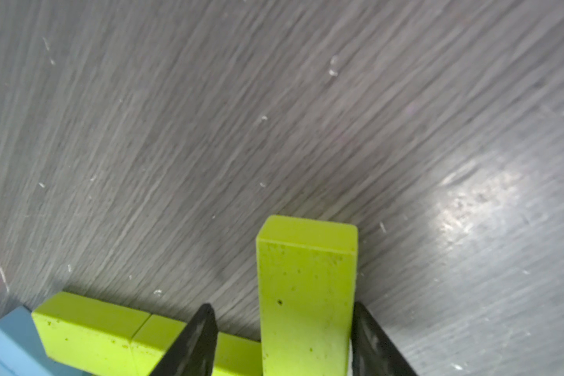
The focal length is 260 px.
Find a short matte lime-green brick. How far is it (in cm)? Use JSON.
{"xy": [306, 251], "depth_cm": 7.1}
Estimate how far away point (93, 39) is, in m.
0.09
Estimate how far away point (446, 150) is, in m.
0.07
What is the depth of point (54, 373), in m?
0.15
